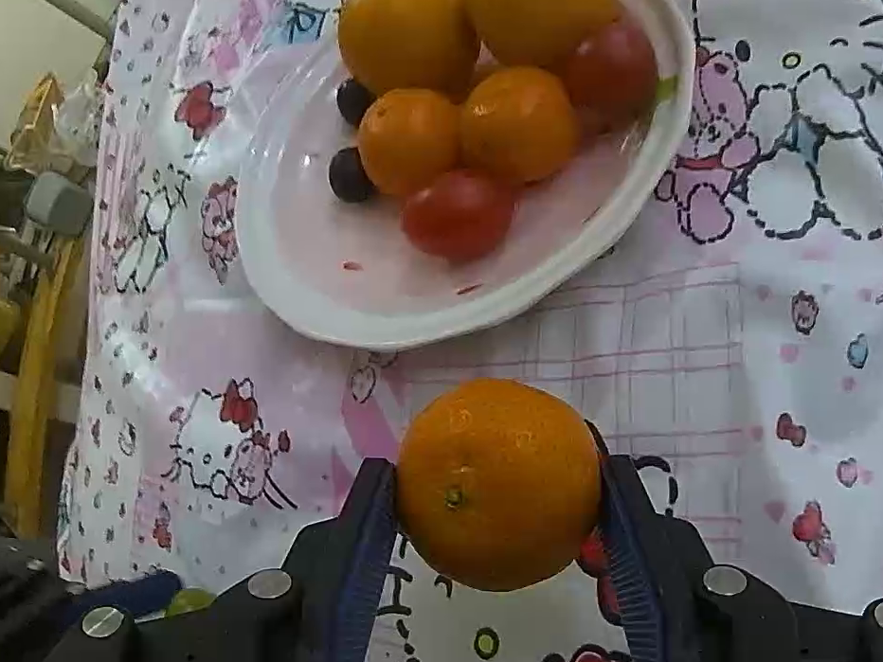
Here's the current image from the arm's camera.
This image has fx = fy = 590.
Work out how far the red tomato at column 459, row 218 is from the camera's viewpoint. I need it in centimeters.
19.0 cm
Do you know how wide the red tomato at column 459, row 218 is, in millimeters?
35 mm
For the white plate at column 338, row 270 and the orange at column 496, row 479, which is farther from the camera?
The white plate
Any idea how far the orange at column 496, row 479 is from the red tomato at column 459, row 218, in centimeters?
10.5 cm
